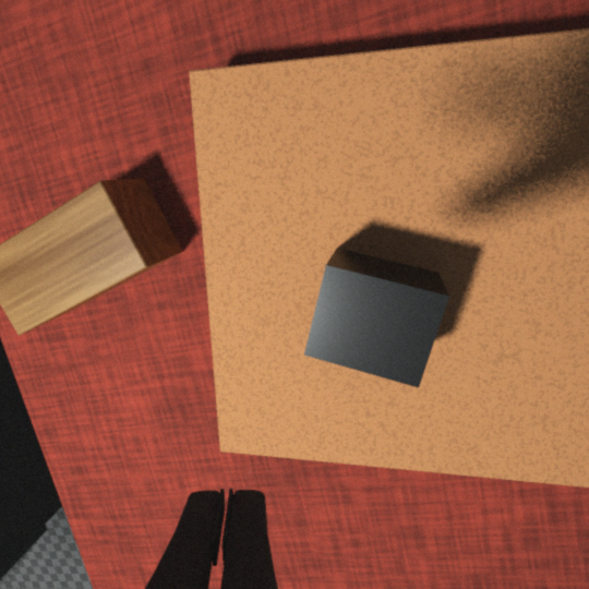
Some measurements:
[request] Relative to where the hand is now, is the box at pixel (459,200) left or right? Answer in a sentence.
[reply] To line up with the box at pixel (459,200), the gripper must shift right.
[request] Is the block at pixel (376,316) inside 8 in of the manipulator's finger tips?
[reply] Yes.
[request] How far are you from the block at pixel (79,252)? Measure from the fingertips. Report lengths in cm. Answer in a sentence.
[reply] The distance from the fingertips to the block at pixel (79,252) is 18.0 cm.
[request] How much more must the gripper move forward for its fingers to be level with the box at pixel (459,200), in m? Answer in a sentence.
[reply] Counting only the direction the gripper points, the box at pixel (459,200) is ahead of the jaw tips by 0.119 m.
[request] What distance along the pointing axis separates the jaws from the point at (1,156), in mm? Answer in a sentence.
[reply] Moving straight along its axis, the tool tip reaches the level of the point at (1,156) after 212 mm.
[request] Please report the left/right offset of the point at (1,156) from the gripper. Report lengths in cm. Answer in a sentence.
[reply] Measured sideways from the fingers, the position of the point at (1,156) is 15.2 cm left.
